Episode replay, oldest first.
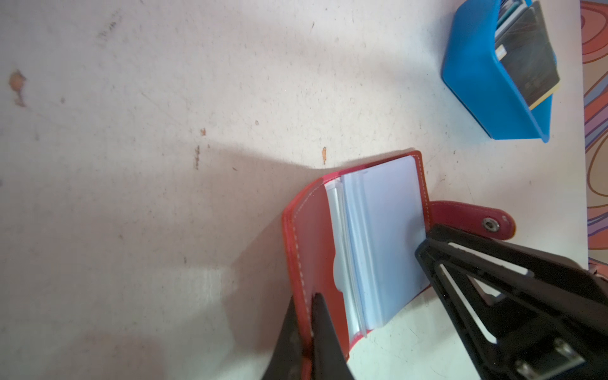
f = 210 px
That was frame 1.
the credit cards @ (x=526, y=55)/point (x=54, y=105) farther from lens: The credit cards @ (x=526, y=55).
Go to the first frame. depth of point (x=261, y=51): 4.2 inches.
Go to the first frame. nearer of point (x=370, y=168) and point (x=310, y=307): Point (x=310, y=307).
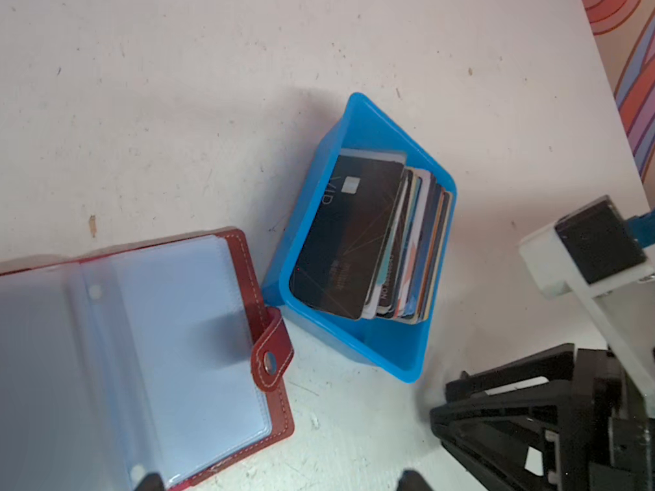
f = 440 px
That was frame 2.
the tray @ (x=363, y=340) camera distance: 9.1 inches.
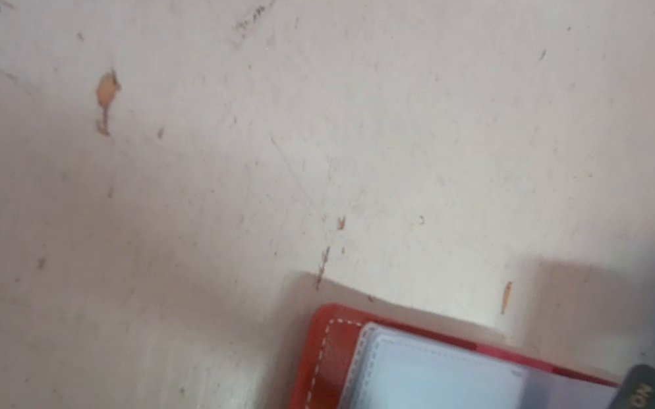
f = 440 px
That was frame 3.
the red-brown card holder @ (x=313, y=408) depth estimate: 3.9 inches.
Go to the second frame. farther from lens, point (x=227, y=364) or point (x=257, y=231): Point (x=257, y=231).
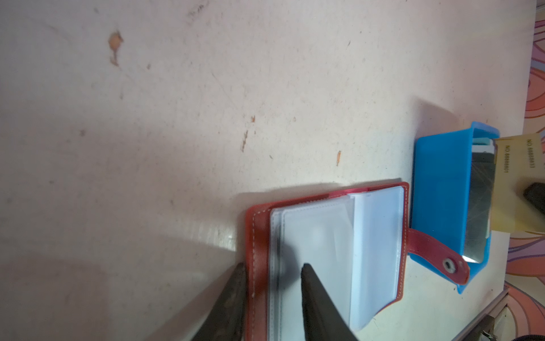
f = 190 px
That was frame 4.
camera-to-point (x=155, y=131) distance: 2.9 inches.
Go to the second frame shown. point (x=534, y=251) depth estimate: 8.9 inches.
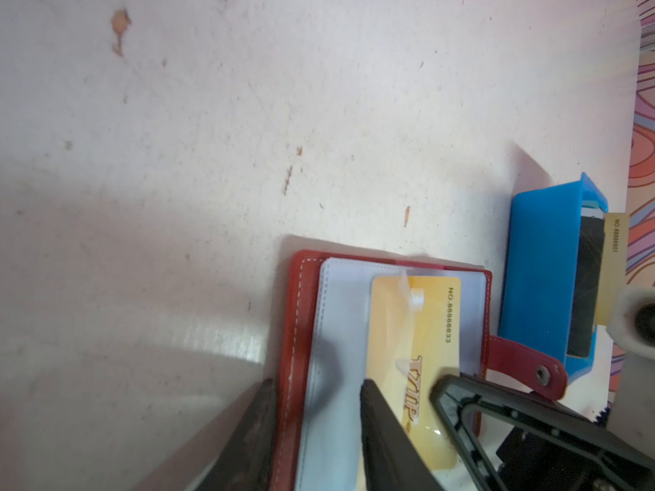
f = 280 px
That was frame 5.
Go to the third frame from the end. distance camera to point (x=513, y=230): 5.5 inches.
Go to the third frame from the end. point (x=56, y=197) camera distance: 3.0 inches.
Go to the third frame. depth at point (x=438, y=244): 4.9 inches.
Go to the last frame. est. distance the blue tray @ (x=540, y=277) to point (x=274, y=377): 7.5 inches.
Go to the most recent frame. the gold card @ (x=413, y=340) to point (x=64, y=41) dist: 5.6 inches.
